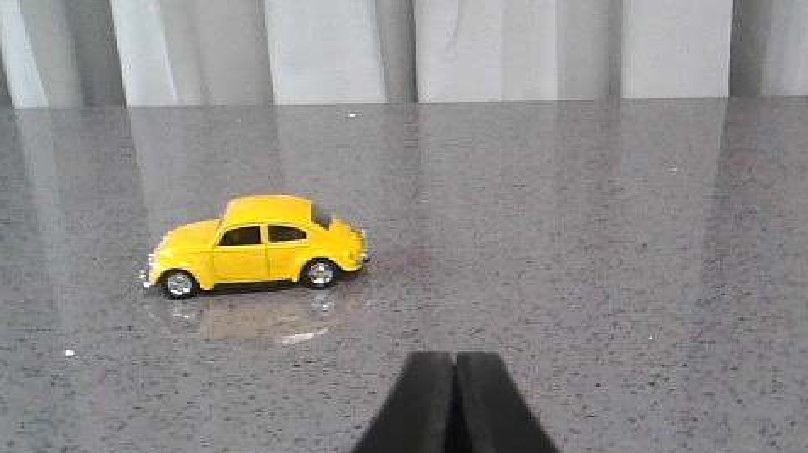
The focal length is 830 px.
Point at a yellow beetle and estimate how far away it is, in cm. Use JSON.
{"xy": [272, 238], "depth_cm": 41.4}
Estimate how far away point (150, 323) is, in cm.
39.4
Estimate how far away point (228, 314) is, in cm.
40.0
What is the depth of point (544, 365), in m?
0.353
